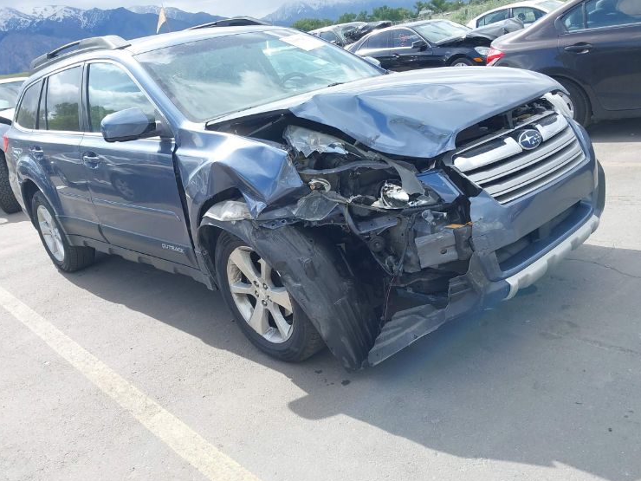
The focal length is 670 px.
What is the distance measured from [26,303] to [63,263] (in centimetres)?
65

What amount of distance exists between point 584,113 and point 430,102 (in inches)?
177

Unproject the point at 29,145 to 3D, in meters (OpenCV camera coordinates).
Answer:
(-2.56, -0.84, 5.83)

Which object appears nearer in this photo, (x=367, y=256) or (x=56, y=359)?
(x=367, y=256)

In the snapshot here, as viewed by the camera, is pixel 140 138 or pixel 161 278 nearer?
pixel 140 138

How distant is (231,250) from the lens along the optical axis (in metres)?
3.72

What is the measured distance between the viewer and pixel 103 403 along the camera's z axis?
379 cm

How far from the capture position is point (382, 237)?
3.21m

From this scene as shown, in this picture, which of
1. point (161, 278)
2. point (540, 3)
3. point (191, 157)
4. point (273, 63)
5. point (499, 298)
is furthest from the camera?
point (540, 3)

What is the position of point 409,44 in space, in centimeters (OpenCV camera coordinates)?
(173, -381, 1293)

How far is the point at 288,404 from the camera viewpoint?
11.2 ft

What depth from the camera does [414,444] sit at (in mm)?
2920

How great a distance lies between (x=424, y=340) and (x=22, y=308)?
3519mm

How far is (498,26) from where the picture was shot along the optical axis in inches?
494

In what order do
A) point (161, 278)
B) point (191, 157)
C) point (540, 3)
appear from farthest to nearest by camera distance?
1. point (540, 3)
2. point (161, 278)
3. point (191, 157)

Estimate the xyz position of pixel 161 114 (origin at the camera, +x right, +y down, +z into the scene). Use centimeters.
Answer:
(-97, -76, 404)

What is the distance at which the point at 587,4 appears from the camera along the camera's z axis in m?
7.14

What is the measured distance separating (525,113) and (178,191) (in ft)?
6.81

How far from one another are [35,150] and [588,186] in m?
4.45

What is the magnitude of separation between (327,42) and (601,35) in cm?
325

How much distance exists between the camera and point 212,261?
13.0 ft

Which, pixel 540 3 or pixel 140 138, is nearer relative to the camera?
pixel 140 138

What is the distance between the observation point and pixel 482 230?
3.04m
